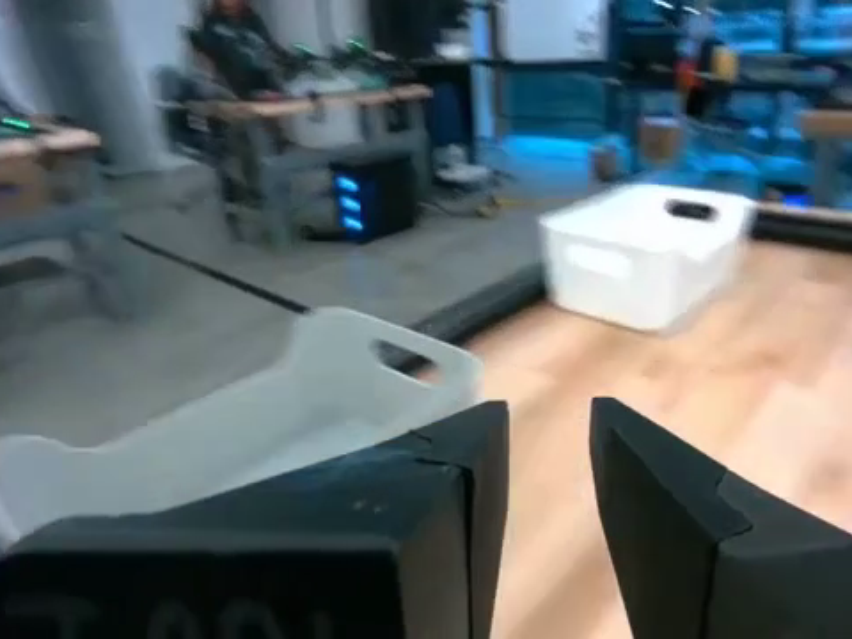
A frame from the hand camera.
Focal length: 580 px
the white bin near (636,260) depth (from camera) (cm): 47.3
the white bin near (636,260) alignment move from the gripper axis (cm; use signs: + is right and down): +10.5, +5.5
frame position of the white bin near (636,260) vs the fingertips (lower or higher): higher
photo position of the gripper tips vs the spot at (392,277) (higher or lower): lower
